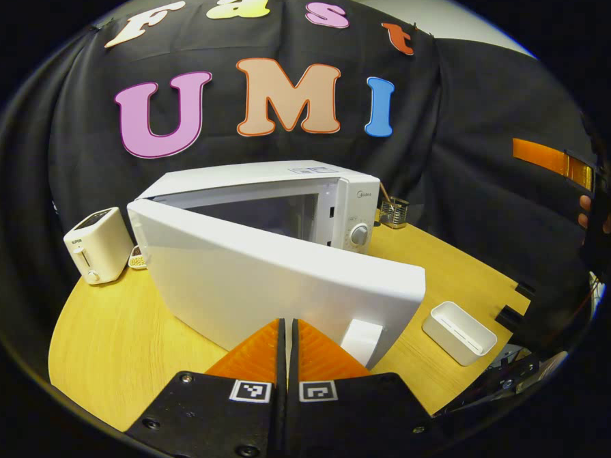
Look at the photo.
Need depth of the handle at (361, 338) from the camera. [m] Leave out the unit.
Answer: 0.115
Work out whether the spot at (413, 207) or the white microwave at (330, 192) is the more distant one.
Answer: spot at (413, 207)
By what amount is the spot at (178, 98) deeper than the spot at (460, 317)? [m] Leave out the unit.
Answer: 0.152
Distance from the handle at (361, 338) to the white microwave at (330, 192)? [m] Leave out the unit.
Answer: 0.289
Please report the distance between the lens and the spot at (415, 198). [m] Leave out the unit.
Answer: 0.949
